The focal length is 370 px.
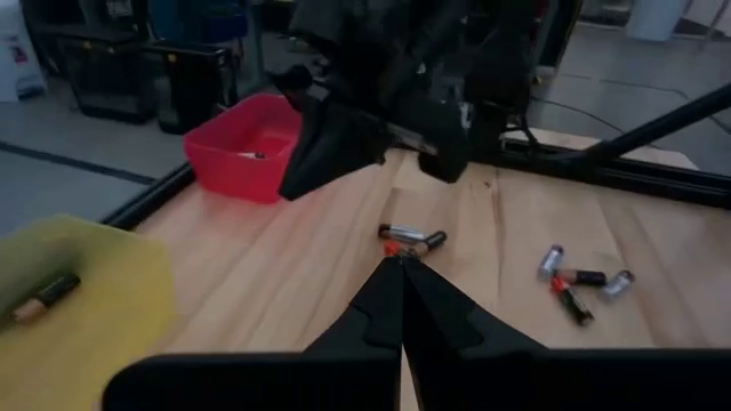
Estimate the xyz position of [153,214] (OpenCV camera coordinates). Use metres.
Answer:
(-0.246, 0.006, 0.422)

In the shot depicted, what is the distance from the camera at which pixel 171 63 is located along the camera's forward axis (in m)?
2.14

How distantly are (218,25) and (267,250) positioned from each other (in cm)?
316.7

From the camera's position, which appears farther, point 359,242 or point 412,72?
point 359,242

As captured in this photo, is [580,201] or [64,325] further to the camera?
[580,201]

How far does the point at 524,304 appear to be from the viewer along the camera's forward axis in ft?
1.15

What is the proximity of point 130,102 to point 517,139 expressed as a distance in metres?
2.61

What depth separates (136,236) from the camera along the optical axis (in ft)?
0.96

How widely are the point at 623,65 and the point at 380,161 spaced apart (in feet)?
15.66

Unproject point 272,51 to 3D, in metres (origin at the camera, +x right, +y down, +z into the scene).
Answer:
(-0.932, -1.533, 3.597)

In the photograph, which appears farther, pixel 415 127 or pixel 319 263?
pixel 319 263

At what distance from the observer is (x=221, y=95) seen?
2.23 metres

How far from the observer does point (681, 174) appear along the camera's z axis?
0.54 m

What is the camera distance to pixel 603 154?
52.4 centimetres

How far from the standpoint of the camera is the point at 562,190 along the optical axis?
525mm

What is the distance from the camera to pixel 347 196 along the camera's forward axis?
47.4 cm

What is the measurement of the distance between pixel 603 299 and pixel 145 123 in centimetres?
278.0
